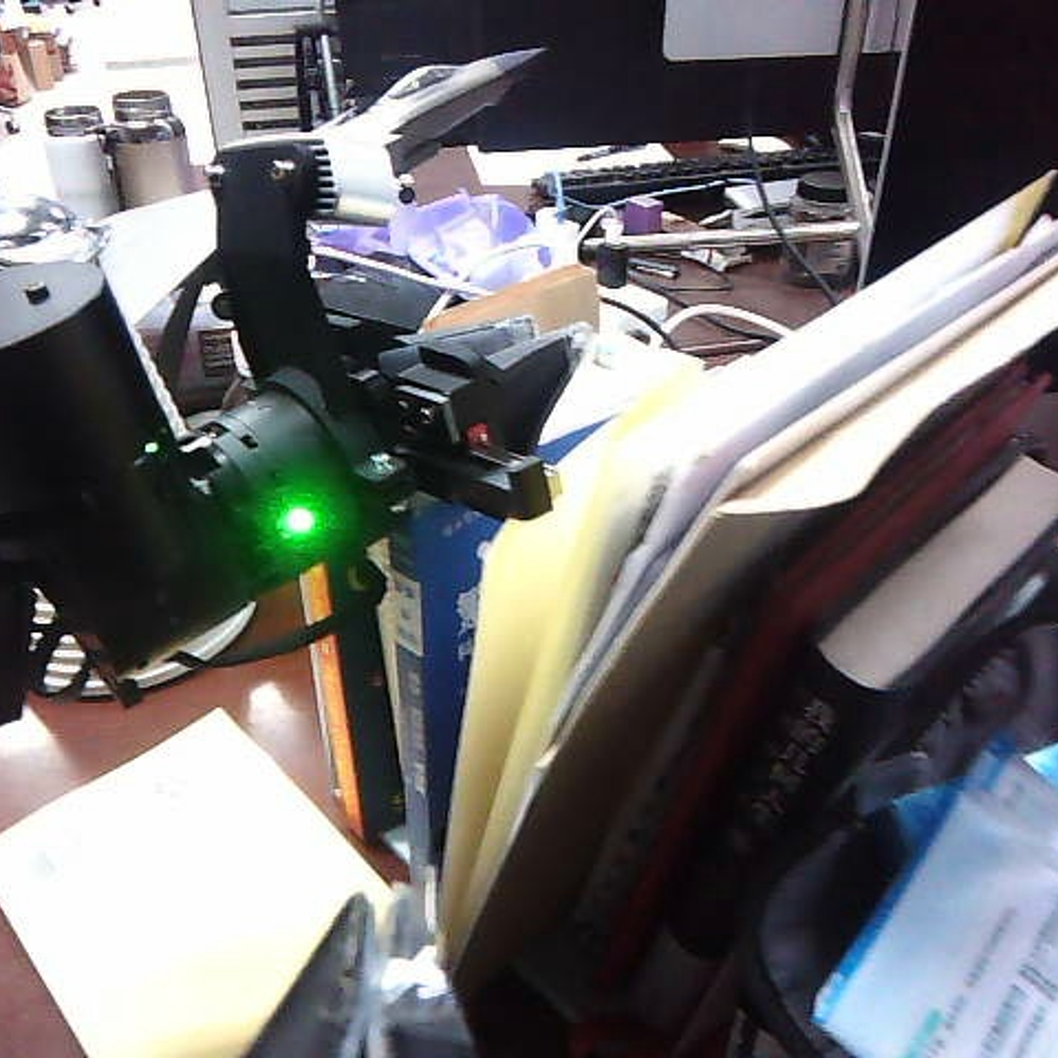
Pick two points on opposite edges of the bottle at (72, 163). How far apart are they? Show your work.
Real span ≈ 5.6 cm
Endpoints: (48, 169), (107, 157)
Span in the image = √((107 - 48)² + (169 - 157)²) = 60 px
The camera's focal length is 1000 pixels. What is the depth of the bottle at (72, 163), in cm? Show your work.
Distance from the camera = focal length × real span / span in the image = 1000 × 5.6 / 60 = 93.3 cm
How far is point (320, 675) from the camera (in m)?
0.466
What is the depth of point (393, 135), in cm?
67.8
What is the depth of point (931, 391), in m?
0.208
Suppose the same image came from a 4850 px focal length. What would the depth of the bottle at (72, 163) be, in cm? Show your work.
Distance from the camera = focal length × real span / span in the image = 4850 × 5.6 / 60 = 452.7 cm
